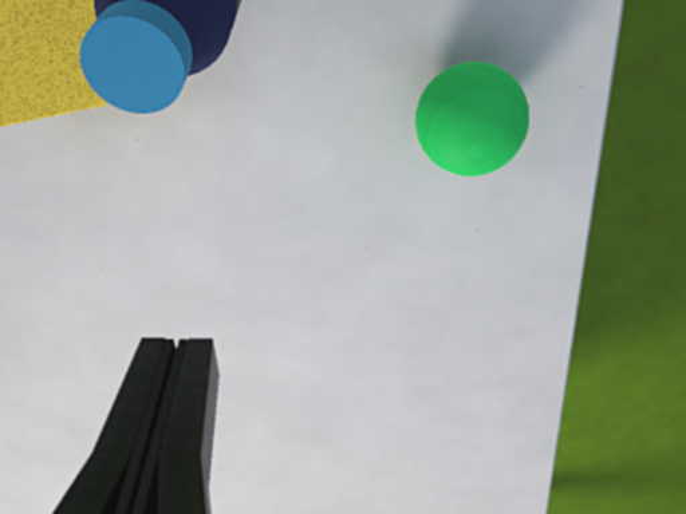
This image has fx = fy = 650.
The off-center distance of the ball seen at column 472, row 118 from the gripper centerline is 9 centimeters to the right.
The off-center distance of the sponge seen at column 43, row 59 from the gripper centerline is 11 centimeters to the left.
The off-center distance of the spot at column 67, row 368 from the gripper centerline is 18 centimeters to the left.
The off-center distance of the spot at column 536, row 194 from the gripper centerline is 15 centimeters to the right.
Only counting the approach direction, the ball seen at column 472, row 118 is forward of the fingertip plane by 19 centimeters.
